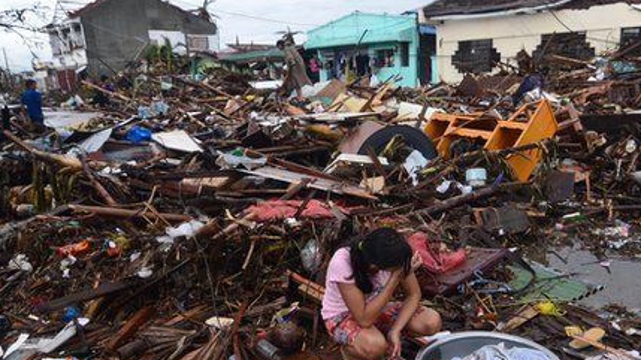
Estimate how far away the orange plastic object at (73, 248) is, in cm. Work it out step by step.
Edges: (57, 252), (91, 242)
Physical span ≈ 35.6 cm
Span in pixels = √((91 − 57)² + (252 − 242)²) = 35 px
Focal length ≈ 500 px
Distance from the camera = focal length × physical span ÷ span in pixels = 500 × 35.6 ÷ 35 = 508.6 cm
